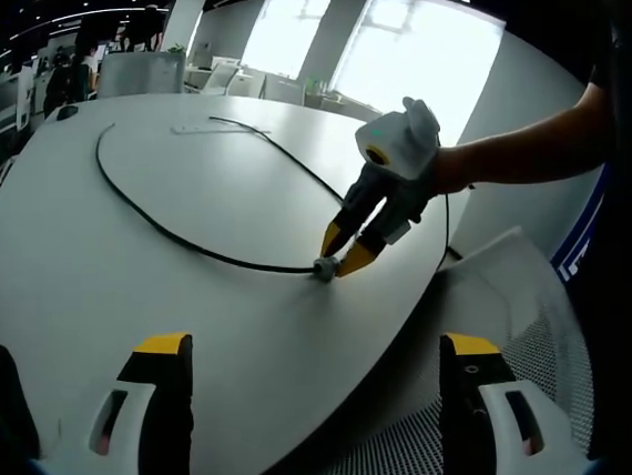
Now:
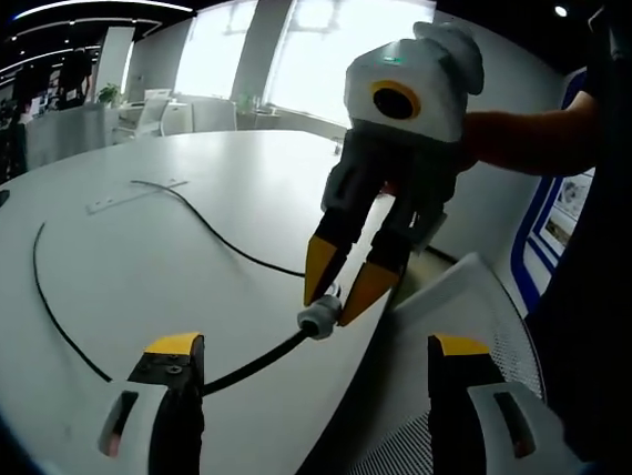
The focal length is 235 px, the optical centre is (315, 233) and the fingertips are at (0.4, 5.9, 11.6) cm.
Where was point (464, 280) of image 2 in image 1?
[510, 247]
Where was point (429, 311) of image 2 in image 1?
[479, 271]
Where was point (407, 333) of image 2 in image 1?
[457, 289]
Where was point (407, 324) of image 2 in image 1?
[458, 281]
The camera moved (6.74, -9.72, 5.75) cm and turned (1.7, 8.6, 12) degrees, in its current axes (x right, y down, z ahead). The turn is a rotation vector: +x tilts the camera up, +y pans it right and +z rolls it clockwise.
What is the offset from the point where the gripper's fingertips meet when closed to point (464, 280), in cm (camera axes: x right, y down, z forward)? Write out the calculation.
Same point in image 1: (510, 247)
Lens distortion: too large to triangulate
Estimated depth ≈ 28.1 cm
Right of the camera ≈ 21.0 cm
Down from the camera ≈ 6.7 cm
Offset = (right, down, depth) - fingertips = (21.0, 6.7, 28.1) - (0.4, 5.9, 11.6) = (20.6, 0.8, 16.5) cm
Is that point where the fingertips would close? no
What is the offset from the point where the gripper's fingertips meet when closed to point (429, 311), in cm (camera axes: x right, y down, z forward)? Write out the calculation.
Same point in image 1: (479, 271)
Lens distortion: too large to triangulate
Estimated depth ≈ 30.9 cm
Right of the camera ≈ 17.1 cm
Down from the camera ≈ 11.7 cm
Offset = (right, down, depth) - fingertips = (17.1, 11.7, 30.9) - (0.4, 5.9, 11.6) = (16.7, 5.8, 19.3) cm
Is that point where the fingertips would close? no
